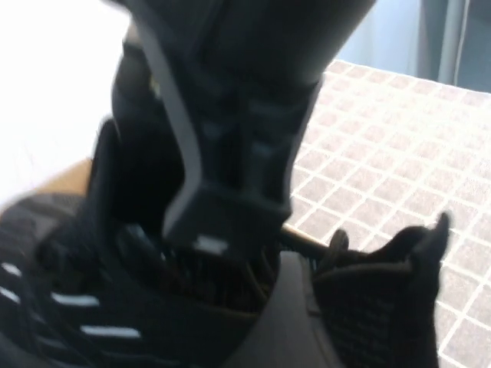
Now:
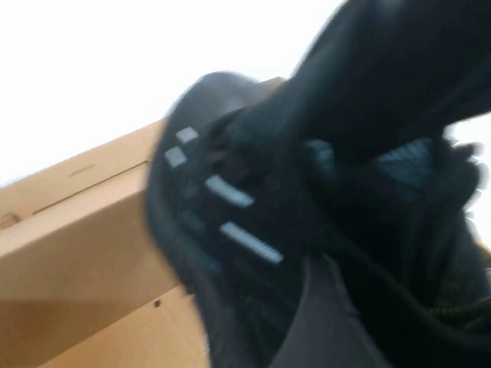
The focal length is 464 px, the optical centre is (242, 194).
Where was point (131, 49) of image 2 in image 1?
[11, 111]
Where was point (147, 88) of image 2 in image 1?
[37, 144]
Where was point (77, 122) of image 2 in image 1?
out of view
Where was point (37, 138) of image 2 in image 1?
out of view
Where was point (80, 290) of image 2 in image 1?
out of view
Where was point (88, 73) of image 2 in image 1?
out of view
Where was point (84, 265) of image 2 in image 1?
out of view
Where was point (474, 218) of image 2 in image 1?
[357, 215]
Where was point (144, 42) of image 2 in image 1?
[24, 102]
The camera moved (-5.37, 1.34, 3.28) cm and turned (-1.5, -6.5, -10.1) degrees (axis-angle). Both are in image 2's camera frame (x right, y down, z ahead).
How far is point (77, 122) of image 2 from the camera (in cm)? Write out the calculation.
In image 1: out of view, so can't triangulate
Depth ≈ 52.0 cm
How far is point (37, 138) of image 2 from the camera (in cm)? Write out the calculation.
In image 1: out of view, so can't triangulate
Depth ≈ 50.3 cm
